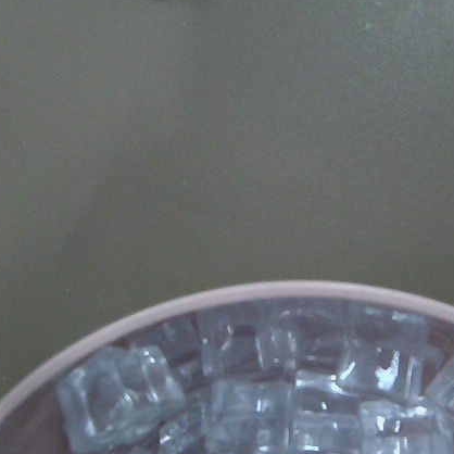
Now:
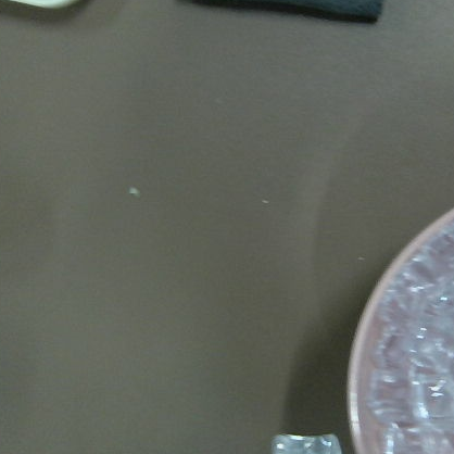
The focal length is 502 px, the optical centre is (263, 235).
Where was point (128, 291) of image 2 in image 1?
out of view
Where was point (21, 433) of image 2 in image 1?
out of view
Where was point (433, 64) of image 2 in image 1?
[240, 67]
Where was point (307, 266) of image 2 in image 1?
[31, 335]
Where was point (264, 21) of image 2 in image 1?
out of view
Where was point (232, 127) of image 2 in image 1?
out of view
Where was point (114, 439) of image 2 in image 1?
out of view
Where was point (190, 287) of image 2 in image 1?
out of view
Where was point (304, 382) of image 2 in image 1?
out of view
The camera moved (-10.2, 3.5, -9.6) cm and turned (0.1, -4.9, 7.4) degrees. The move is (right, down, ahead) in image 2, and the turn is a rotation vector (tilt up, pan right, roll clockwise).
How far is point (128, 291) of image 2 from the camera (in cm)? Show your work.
Match in image 1: out of view, so can't triangulate
Depth by eye ~ 32.9 cm
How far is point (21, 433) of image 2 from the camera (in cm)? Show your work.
Match in image 1: out of view, so can't triangulate
Depth by eye ~ 34.6 cm
